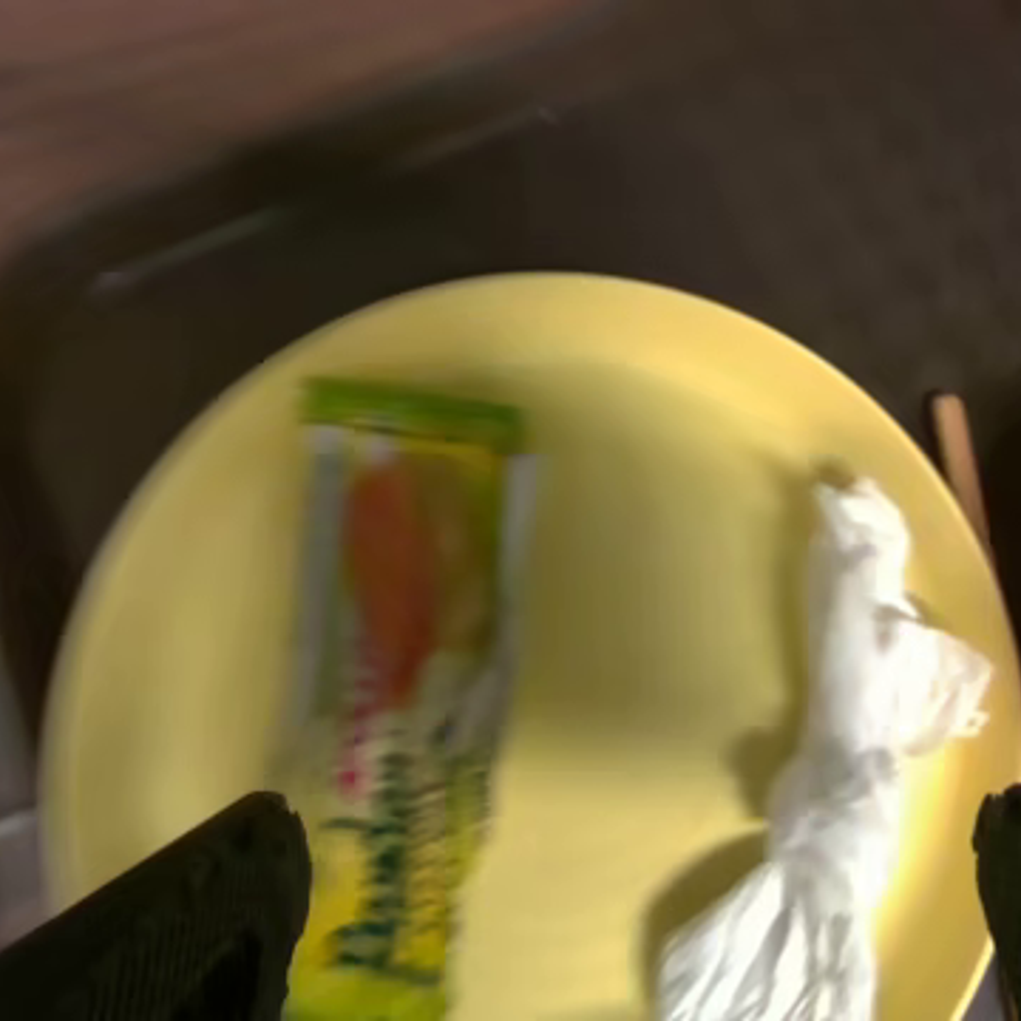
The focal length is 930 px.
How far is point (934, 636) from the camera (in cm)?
17.5
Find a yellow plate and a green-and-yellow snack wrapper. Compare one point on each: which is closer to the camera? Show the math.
Yellow plate: pixel (628, 429), depth ≈ 21.0 cm
Green-and-yellow snack wrapper: pixel (401, 710), depth ≈ 18.5 cm
Depths: 18.5 < 21.0
Closer to the camera: green-and-yellow snack wrapper
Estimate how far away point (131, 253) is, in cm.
22.2
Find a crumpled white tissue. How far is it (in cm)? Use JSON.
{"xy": [855, 735], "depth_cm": 17.3}
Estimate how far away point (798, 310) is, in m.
0.223
